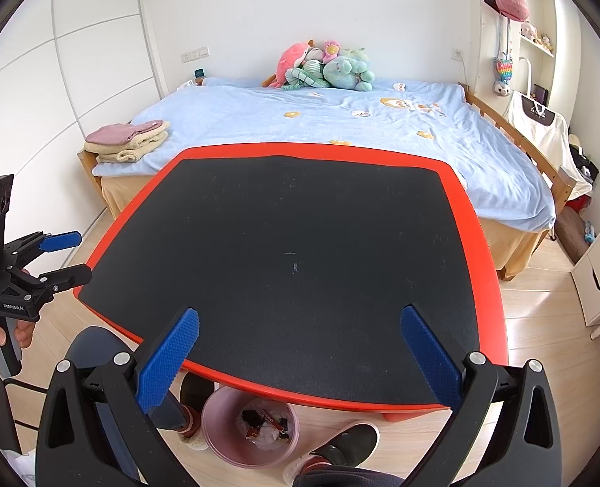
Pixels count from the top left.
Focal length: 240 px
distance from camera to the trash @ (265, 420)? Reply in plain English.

53.3 centimeters from the camera.

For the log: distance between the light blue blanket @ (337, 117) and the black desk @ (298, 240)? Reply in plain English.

69.7 centimeters

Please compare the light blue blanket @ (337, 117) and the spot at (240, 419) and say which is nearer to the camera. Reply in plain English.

The spot at (240, 419) is in front.

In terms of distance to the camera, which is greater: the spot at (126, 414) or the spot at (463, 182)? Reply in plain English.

The spot at (463, 182) is more distant.

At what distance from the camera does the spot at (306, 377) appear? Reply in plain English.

Around 22.7 centimeters.

